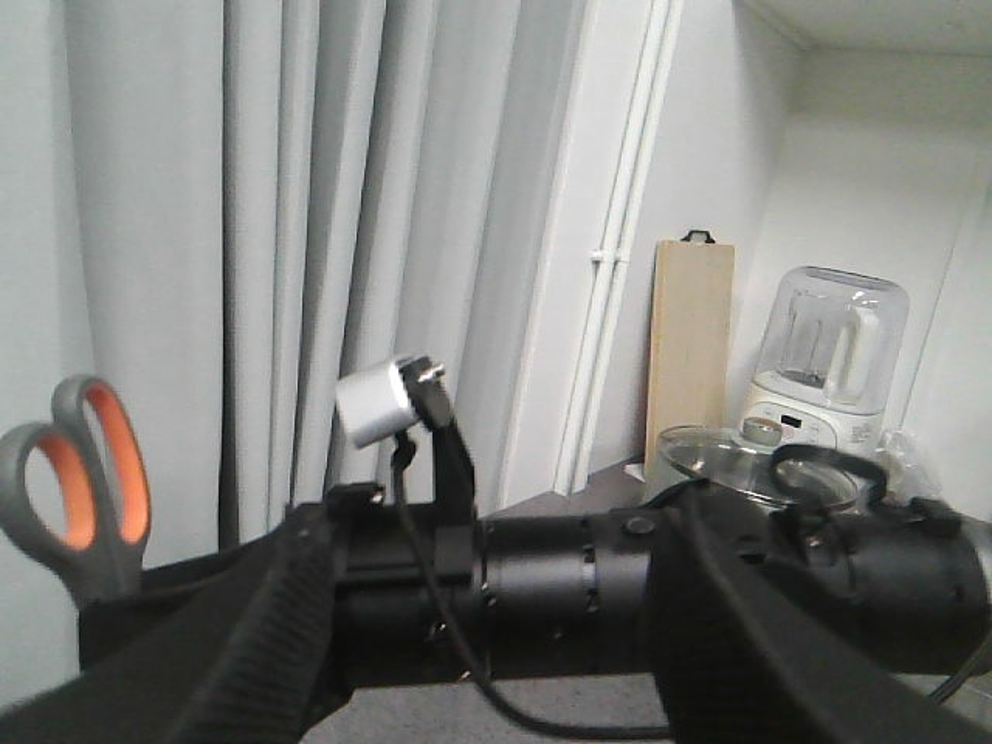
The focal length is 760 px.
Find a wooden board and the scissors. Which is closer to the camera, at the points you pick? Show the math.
Wooden board: at (693, 272), depth ≈ 127.2 cm
Scissors: at (95, 557), depth ≈ 26.1 cm
Depths: 26.1 < 127.2
Closer to the camera: scissors
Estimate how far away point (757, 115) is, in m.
1.328
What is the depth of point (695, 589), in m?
0.094
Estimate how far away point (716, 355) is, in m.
1.382
